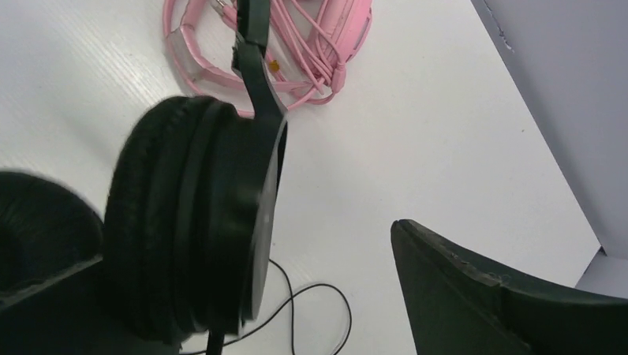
Query: What's the distance from my viewpoint to the pink headphones at [319, 38]? No need to be exact. Don't use digits.
Result: Three hundred twenty-five millimetres.
Query: Depth-wise, which is further back, the spot at [308, 199] or the spot at [517, 232]?
Result: The spot at [517, 232].
Query: In this picture, how far from the camera is the spot at [239, 102]? No need to be exact. Don't use digits.
Result: Three hundred seventy millimetres.
Query: Out of the spot at [440, 320] and the spot at [426, 221], which is closer in?
Result: The spot at [440, 320].
Query: does the spot at [592, 115] exceed 400 millimetres in distance from the camera
Reply YES or NO.
Result: YES.
Query: distance from camera to the spot at [425, 327]? No need to be exact. Don't use digits.
Result: One hundred nine millimetres.
Query: Let me check the distance from the pink headphones at [319, 38] to the spot at [426, 221]. No need to be exact. Don't use digits.
Result: Two hundred ninety-four millimetres.
